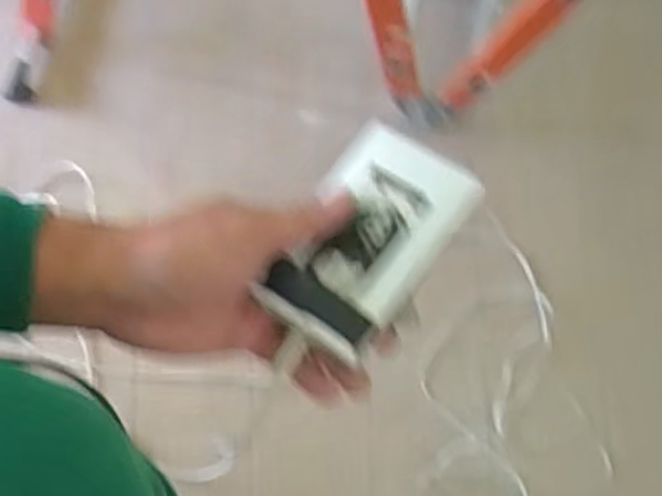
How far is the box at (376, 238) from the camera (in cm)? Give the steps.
Endpoints: (432, 150), (276, 368)
True size ≈ 14.2 cm
Size in pixels = √((432 − 276)² + (368 − 150)²) = 268 px
Focal length ≈ 800 px
Depth = focal length × true size / size in pixels = 800 × 14.2 / 268 = 42.4 cm
